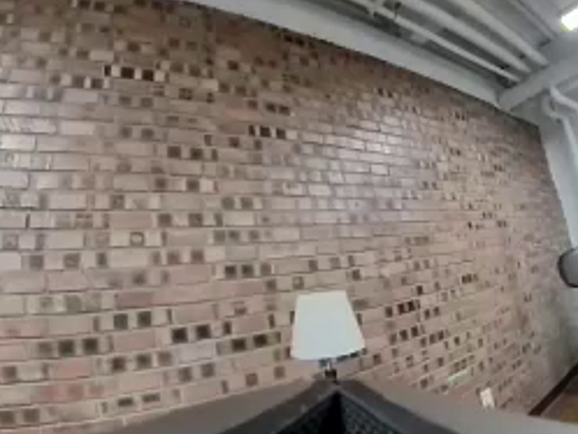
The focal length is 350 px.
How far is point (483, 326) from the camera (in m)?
1.74
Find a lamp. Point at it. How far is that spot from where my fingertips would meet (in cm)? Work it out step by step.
Where the fingertips would meet: pixel (340, 369), depth ≈ 11.0 cm
Lamp: pixel (328, 330), depth ≈ 88.8 cm
Ahead = object depth − fingertip depth = 88.8 − 11.0 = 77.8 cm
Right of the fingertips ≈ 2.4 cm
Down from the fingertips ≈ 26.8 cm
Total distance = √(ahead² + right² + down²) = √(77.8² + 2.4² + 26.8²) = 82.3 cm
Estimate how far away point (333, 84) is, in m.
1.60
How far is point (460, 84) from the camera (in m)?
2.33
